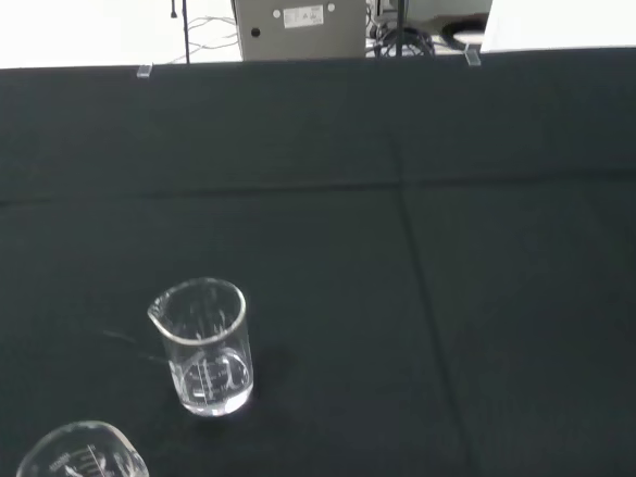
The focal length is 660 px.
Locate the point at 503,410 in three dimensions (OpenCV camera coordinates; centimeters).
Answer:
(15.2, 14.0, 54.0)

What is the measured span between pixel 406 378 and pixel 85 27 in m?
2.916

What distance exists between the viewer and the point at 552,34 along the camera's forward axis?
75.53 inches

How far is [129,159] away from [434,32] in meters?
2.468

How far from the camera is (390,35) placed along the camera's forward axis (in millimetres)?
2839

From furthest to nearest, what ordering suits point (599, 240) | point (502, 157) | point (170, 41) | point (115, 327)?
point (170, 41) > point (502, 157) > point (599, 240) > point (115, 327)

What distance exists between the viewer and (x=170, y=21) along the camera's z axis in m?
3.086

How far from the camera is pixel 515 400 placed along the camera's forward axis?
0.547m

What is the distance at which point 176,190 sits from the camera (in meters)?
0.776

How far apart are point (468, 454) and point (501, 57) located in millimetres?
693

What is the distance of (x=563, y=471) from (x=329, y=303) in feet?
0.810

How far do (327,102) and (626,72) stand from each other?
0.444 meters

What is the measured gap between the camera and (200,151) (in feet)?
2.750

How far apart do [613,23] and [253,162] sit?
4.107 ft

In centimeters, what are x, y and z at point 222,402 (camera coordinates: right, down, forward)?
(-7.7, 13.3, 53.7)

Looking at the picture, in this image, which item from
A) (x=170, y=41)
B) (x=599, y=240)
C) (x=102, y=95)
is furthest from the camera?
(x=170, y=41)

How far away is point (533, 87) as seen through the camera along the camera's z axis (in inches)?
37.20

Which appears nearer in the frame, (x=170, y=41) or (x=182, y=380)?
(x=182, y=380)

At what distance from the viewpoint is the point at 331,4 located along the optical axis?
94.96 inches

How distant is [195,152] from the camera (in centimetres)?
83.6

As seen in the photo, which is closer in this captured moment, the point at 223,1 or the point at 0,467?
the point at 0,467

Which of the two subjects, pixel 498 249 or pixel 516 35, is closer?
pixel 498 249

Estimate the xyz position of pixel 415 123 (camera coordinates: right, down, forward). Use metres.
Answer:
(0.130, -0.153, 0.880)
